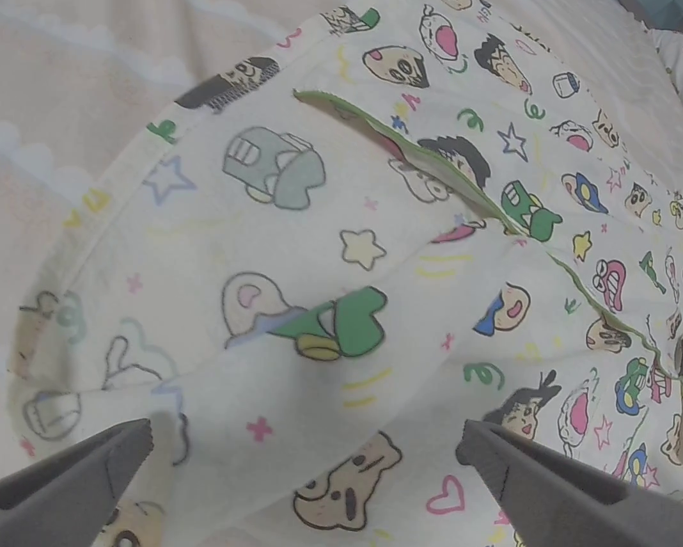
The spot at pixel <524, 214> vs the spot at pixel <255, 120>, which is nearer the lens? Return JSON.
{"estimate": "spot at pixel <255, 120>"}

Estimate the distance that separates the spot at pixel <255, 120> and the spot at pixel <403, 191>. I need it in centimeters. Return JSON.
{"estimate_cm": 8.4}

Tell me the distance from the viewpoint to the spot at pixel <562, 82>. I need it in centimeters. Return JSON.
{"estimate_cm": 25.3}

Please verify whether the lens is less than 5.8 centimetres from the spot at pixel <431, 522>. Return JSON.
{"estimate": false}

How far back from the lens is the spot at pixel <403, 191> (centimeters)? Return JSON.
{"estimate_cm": 17.1}

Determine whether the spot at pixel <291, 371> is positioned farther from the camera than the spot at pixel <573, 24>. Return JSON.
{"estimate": false}

